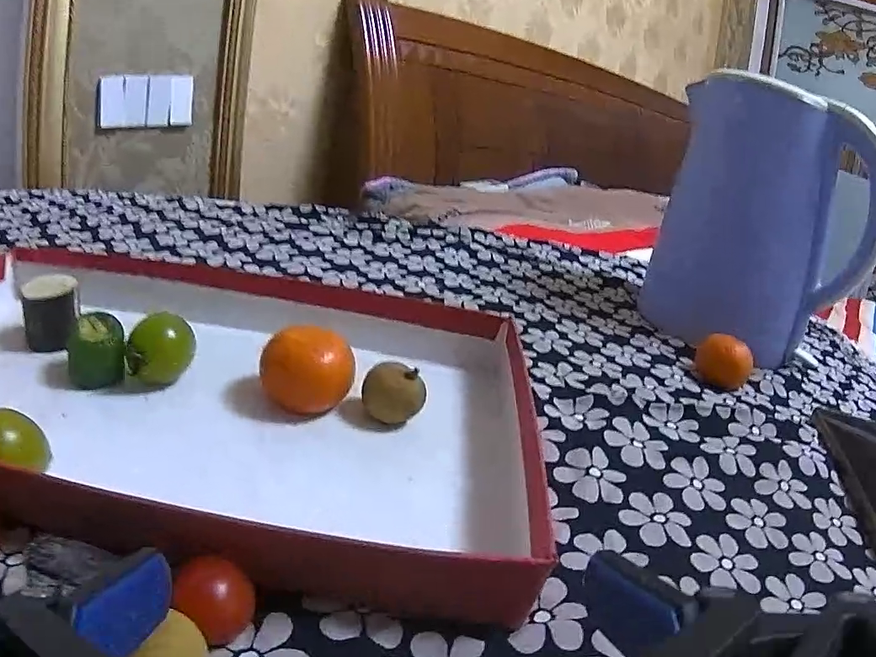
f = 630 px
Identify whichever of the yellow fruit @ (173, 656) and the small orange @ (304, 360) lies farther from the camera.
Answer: small orange
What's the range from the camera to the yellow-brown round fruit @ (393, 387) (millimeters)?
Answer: 277
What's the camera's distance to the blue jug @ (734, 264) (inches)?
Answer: 16.8
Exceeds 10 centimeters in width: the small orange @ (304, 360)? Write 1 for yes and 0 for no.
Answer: 0
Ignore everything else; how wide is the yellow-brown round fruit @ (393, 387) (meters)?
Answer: 0.029
